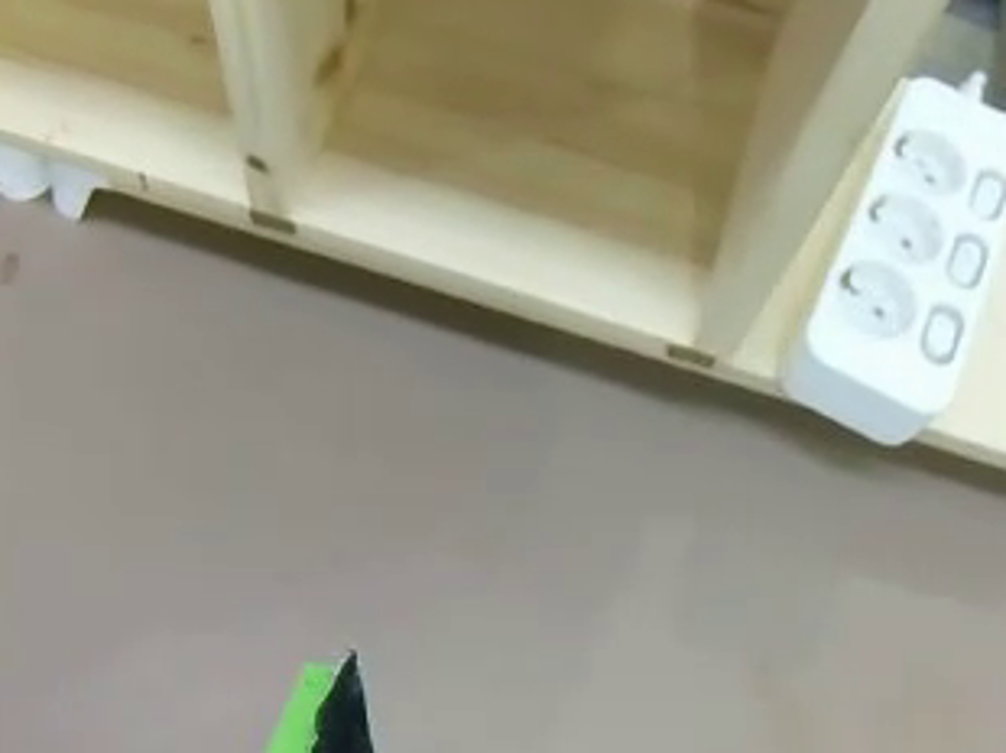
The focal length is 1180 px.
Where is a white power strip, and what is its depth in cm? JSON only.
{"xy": [877, 361], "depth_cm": 48.3}
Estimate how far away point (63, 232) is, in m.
0.536
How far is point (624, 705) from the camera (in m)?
0.497
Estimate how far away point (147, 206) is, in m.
0.550
